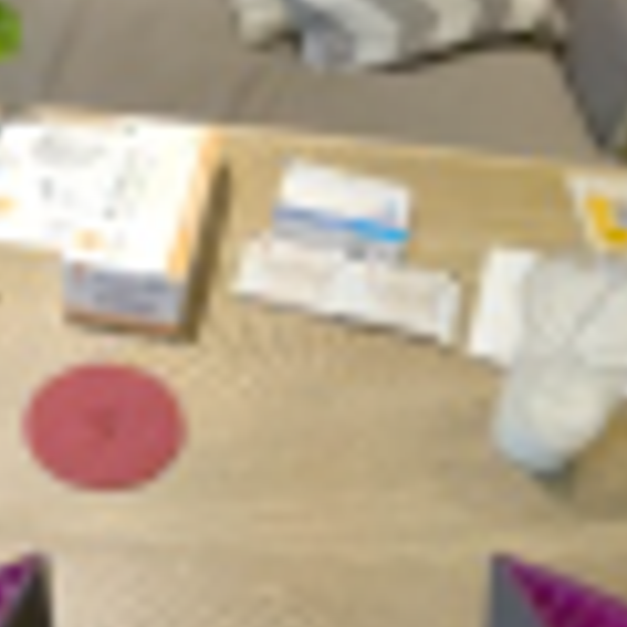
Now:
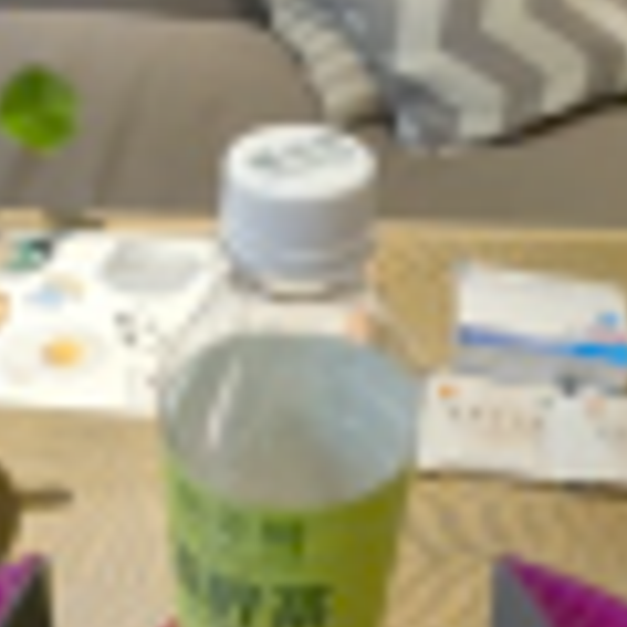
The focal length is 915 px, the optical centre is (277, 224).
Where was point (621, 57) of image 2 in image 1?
[507, 4]
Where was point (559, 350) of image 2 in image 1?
[344, 225]
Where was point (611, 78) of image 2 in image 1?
[497, 21]
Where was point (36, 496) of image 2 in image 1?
out of view
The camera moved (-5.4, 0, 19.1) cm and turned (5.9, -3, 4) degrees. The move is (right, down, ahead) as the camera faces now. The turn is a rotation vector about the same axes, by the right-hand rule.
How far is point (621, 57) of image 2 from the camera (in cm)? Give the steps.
In image 1: (507, 4)
Lens distortion: too large to triangulate
Depth by eye ≈ 113.1 cm
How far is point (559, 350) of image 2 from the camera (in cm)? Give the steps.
In image 1: (344, 225)
Lens distortion: too large to triangulate
Depth by eye ≈ 43.6 cm
